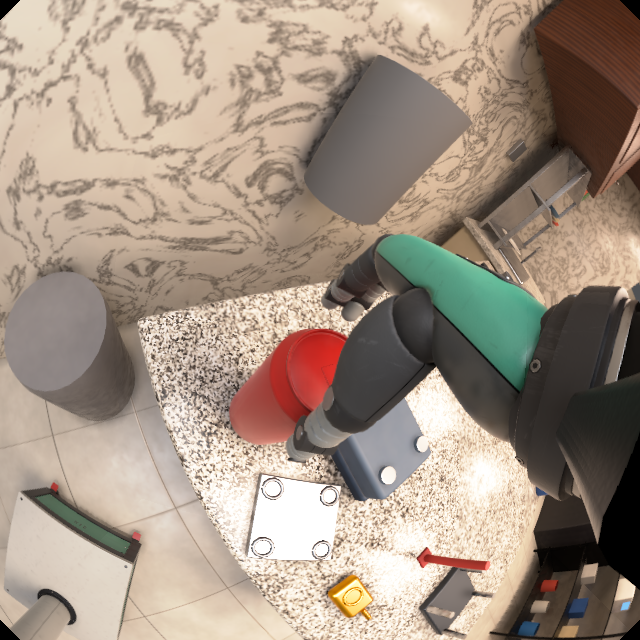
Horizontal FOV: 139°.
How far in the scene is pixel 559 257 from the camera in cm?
252.8

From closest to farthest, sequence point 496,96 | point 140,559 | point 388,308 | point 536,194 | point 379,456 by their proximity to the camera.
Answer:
point 388,308, point 379,456, point 140,559, point 496,96, point 536,194

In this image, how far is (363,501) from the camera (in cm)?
36.8

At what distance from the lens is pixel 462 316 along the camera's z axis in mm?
74

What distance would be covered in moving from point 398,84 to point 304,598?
38.91 inches

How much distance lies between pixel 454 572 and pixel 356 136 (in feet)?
3.446

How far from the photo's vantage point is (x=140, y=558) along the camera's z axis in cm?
58.0

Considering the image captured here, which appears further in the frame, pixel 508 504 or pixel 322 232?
pixel 322 232

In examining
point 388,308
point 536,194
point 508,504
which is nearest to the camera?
point 388,308

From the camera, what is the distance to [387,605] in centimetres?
26.6

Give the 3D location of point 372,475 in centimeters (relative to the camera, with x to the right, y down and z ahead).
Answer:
(7.3, 21.7, 32.0)

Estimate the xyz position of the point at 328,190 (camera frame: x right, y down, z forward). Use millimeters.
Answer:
(24, -365, 684)

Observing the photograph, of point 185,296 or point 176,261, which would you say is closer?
point 176,261

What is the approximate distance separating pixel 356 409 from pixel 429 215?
5.663 feet

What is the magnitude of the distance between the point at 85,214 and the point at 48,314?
30.7 cm

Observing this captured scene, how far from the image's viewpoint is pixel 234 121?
1.684 ft

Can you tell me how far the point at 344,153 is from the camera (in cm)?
59.3

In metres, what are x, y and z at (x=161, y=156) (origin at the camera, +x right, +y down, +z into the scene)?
(-0.402, -0.414, 0.495)

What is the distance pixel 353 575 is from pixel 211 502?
25.6cm

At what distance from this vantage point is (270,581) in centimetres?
23.9

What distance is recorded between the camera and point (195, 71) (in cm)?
33.8

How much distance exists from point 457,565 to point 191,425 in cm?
50.8
